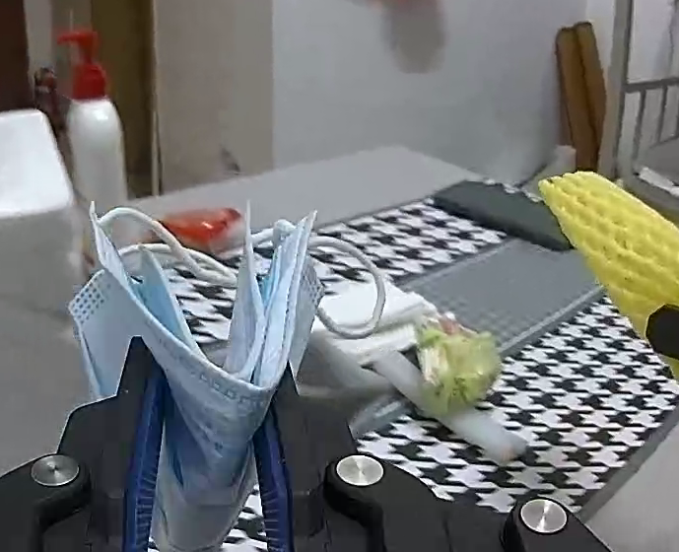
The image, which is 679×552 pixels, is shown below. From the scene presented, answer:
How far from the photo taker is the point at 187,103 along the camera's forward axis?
1956mm

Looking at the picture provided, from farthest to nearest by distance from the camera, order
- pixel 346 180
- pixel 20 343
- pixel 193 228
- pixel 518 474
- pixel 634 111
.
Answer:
pixel 634 111 → pixel 346 180 → pixel 193 228 → pixel 518 474 → pixel 20 343

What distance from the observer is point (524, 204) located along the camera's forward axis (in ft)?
2.057

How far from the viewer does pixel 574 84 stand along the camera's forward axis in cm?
228.5

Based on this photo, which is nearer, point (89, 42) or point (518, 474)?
point (518, 474)

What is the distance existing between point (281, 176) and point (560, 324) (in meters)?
0.380

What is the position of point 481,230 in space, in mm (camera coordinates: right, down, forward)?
(143, -42, 596)

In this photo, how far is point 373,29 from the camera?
1.636 m

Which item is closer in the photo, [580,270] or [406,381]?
[406,381]

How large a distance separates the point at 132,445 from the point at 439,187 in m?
0.642

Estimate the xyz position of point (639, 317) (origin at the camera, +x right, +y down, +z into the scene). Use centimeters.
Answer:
(12.4, 2.0, 22.7)

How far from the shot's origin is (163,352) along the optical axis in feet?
0.336

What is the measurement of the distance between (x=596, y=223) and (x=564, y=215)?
0.71 inches

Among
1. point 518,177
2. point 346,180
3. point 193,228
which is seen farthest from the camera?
point 518,177

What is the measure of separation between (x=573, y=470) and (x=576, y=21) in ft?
8.017

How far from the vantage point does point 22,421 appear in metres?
0.220

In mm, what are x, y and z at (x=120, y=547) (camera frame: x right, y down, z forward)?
(-24, 34, 65)

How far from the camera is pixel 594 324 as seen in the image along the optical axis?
1.457 ft

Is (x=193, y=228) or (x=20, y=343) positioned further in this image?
(x=193, y=228)

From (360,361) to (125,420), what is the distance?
288 millimetres

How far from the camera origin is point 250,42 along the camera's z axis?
1.545 m

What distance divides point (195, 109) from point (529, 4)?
130.8 centimetres

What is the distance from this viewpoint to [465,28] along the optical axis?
6.134 feet
